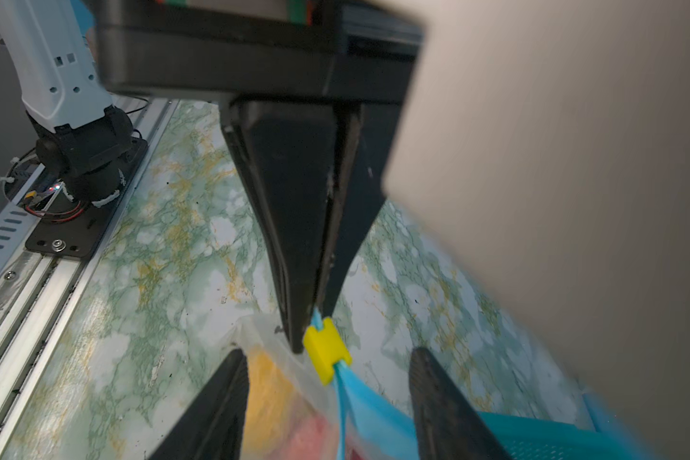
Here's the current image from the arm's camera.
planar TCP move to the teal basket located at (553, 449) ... Right: 26.0 cm, then down: 32.6 cm
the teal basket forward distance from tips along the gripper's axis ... 13.9 cm
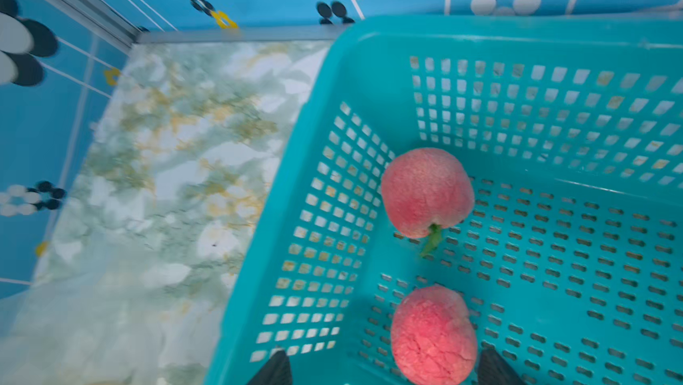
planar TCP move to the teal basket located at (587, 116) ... Right: 12.9 cm, then up: 6.3 cm
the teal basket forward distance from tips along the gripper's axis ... 11.3 cm
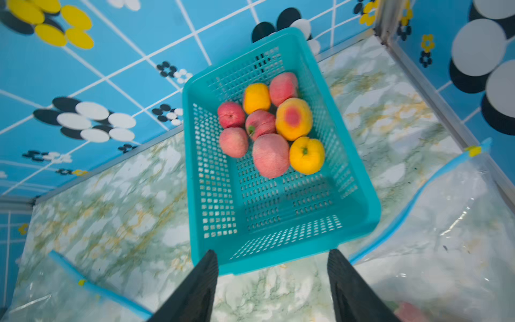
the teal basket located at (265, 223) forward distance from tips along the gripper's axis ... 19.4 cm
